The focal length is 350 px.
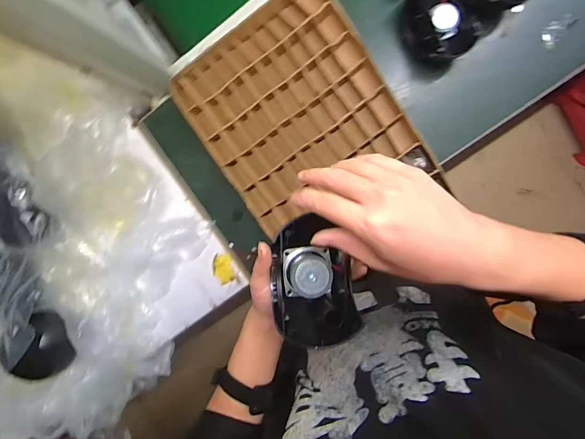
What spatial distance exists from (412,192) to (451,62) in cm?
50.3

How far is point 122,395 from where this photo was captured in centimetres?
73.8

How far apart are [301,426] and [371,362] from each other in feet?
0.29

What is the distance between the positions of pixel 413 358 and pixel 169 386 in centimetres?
152.7

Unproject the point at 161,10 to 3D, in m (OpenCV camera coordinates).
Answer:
(-0.275, -0.437, 0.737)

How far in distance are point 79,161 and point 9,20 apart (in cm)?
17.7

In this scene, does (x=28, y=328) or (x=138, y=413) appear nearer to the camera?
(x=28, y=328)

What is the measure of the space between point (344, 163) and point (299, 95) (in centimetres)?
35.4

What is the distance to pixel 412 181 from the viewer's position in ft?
0.83

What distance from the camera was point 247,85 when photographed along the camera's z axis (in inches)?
24.00

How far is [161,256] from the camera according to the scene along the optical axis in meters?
0.69

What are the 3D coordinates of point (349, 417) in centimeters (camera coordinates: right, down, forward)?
(5.2, 18.1, 32.1)

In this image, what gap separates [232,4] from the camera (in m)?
0.78

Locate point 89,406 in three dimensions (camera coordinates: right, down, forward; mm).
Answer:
(-409, 375, 707)

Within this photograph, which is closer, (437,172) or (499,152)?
(437,172)

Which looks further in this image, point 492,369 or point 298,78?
point 298,78

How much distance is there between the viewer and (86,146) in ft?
1.57

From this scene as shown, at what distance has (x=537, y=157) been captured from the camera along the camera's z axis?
1.27 m

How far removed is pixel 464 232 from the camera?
0.24 metres

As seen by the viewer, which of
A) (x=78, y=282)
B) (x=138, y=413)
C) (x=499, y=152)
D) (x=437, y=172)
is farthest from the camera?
(x=138, y=413)

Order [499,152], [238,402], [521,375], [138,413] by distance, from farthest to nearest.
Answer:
[138,413] > [499,152] > [238,402] > [521,375]

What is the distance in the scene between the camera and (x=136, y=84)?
573 mm

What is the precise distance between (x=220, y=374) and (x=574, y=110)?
1335 mm
